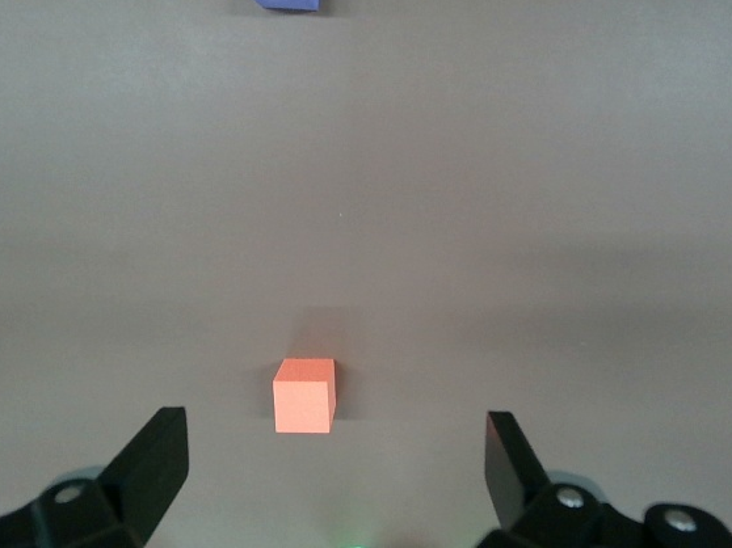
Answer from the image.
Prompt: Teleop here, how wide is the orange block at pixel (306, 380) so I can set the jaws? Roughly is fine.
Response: I'd put it at 3 in.

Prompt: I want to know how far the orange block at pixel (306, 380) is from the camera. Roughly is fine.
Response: Close to 22 in.

